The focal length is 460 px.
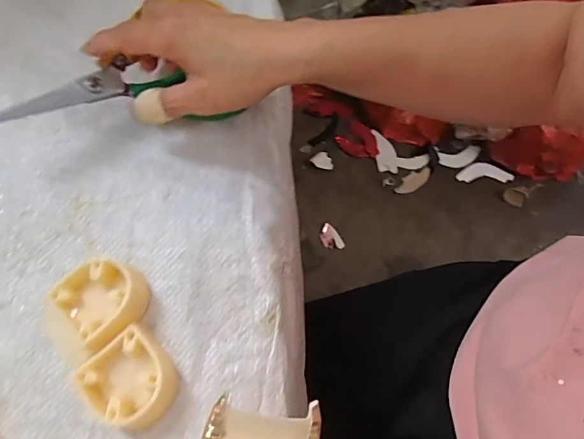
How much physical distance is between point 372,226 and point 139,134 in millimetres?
821

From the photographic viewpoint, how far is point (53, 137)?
343 millimetres

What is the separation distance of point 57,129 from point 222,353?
210 mm

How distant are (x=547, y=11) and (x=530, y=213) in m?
0.889

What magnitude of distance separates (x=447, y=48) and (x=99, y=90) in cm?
23.6

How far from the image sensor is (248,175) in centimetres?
33.1

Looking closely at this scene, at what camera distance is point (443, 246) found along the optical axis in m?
1.089

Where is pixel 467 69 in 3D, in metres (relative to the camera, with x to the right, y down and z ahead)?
(0.116, -0.098, 0.301)

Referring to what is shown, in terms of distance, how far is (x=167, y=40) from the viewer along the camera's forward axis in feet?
0.925

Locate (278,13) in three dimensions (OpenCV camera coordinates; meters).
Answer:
(-0.011, -0.181, 0.402)

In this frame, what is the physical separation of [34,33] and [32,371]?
0.870 ft

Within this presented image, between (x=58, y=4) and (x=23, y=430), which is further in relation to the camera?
(x=58, y=4)

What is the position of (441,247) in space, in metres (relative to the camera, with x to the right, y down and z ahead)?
(0.356, 0.066, 1.089)

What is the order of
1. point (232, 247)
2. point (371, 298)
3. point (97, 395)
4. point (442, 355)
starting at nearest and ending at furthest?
point (97, 395) → point (232, 247) → point (442, 355) → point (371, 298)

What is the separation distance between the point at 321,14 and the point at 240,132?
67.1cm

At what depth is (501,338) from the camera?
0.290 metres

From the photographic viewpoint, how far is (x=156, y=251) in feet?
1.008

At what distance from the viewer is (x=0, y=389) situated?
27.5 centimetres

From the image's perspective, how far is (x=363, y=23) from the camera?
29.6 cm

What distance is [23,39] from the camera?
1.214ft

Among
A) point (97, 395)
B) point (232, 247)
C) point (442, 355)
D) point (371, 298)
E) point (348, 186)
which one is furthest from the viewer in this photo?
point (348, 186)

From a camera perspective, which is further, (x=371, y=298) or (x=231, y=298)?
(x=371, y=298)

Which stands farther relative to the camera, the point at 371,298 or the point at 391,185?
the point at 391,185
